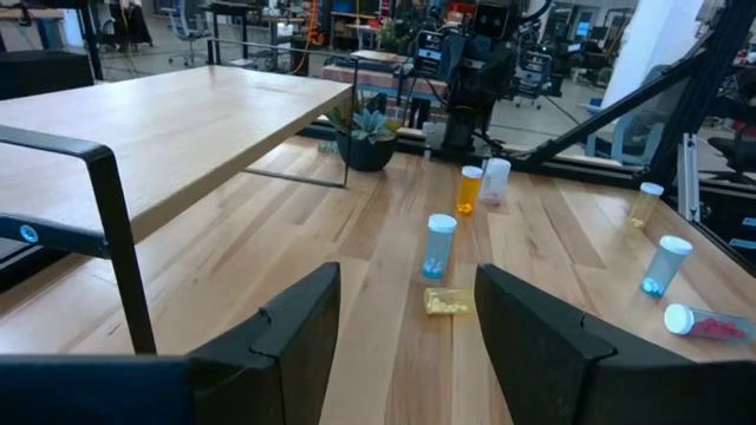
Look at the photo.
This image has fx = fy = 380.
Q1. Suppose the white cap @ <678, 314> stays put and the yellow bottle @ <470, 171> is blown away from it. Would the yellow bottle @ <470, 171> drift to the right in the photo?
A1. no

Q2. With the camera turned upside down around its lens axis, which side of the white cap @ <678, 314> would the yellow bottle @ <470, 171> be on, right or left?
A2. right

Q3. Which would a tape measure from the camera show a bigger reading for, the white cap @ <678, 314> or the yellow bottle @ <470, 171>?
A3. the yellow bottle

